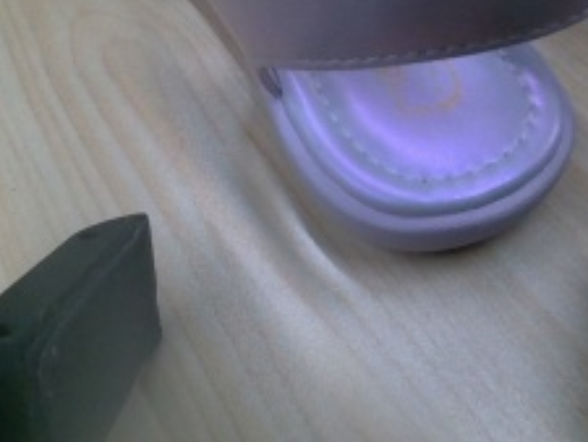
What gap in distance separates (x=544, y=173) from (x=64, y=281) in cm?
7.8

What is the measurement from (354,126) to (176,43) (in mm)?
56

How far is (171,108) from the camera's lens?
5.02 inches

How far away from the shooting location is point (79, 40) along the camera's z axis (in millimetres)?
139

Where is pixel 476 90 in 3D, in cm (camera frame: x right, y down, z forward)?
(3.5, -2.5, 10.4)

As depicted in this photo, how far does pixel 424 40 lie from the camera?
0.070 m

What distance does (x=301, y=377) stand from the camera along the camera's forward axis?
0.322 feet

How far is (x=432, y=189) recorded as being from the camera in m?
0.096

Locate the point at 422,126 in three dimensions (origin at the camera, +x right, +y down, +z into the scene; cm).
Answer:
(2.4, -1.7, 10.3)

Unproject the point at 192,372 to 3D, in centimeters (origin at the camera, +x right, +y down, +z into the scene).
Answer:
(-1.7, 2.6, 10.0)

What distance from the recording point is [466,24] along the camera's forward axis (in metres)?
0.068

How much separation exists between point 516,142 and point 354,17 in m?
0.045

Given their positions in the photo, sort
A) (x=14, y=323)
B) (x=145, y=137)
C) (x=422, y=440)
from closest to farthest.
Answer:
(x=14, y=323), (x=422, y=440), (x=145, y=137)

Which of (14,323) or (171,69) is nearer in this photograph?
(14,323)

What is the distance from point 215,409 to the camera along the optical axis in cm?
9.7

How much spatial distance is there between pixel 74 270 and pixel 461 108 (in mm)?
71

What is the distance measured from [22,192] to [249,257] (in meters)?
0.050

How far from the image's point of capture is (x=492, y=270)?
0.341ft

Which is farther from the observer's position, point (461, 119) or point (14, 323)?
point (461, 119)

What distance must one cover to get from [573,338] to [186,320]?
0.069 meters

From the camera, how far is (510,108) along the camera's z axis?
0.335 ft

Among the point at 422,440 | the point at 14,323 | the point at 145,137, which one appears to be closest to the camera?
the point at 14,323

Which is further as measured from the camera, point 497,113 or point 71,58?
point 71,58
